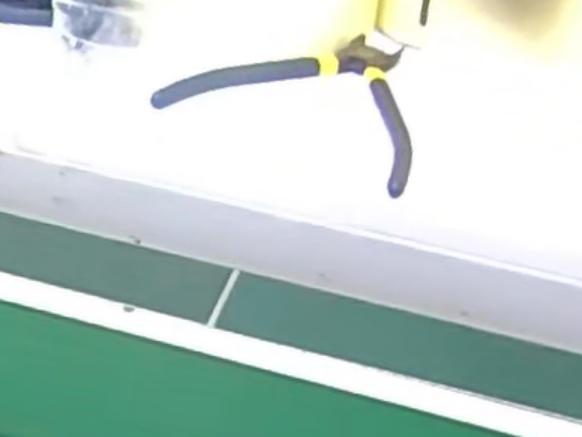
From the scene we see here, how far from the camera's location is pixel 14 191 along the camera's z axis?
500mm

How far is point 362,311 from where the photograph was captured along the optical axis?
1.145 metres

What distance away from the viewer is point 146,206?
1.636 feet

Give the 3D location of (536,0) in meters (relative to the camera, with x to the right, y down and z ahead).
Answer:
(0.107, -0.095, 0.450)

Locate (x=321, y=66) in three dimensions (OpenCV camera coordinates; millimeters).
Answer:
(16, -81, 548)

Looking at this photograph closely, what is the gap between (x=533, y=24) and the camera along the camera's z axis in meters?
0.457

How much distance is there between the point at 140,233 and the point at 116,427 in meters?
0.917

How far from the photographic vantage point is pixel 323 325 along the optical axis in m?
1.151

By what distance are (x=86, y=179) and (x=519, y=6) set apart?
0.710 ft

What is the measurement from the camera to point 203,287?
115.9 centimetres

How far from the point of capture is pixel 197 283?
115.6cm

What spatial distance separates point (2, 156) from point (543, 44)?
260 mm

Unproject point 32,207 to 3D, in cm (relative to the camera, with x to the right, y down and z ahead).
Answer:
(-12.8, -0.5, 50.3)

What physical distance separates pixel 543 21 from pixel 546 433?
2.593ft

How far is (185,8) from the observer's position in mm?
562

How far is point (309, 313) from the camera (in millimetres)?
1153
